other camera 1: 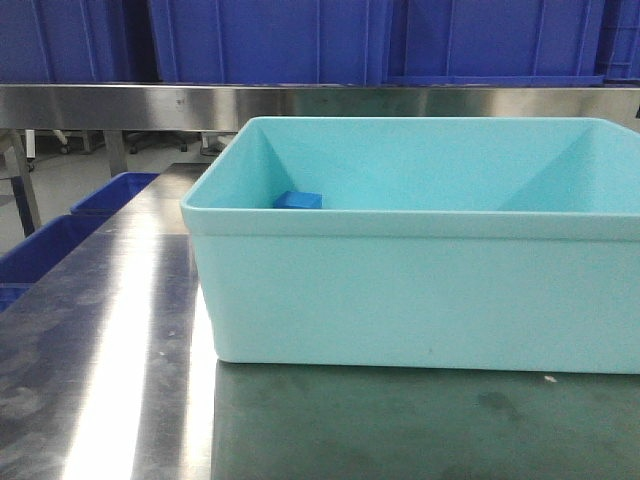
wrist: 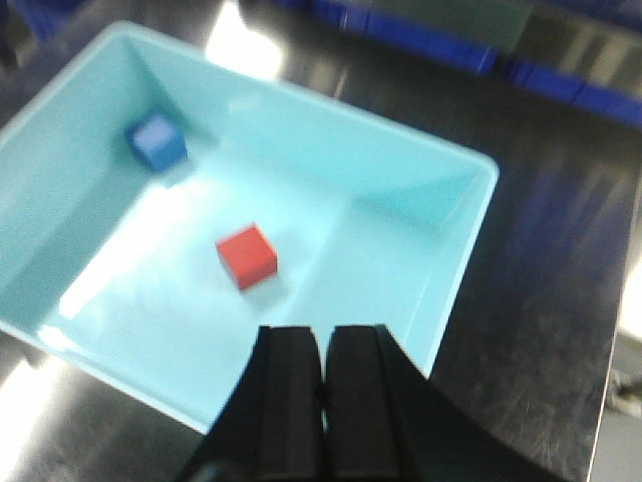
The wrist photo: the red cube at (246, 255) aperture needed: 38 millimetres
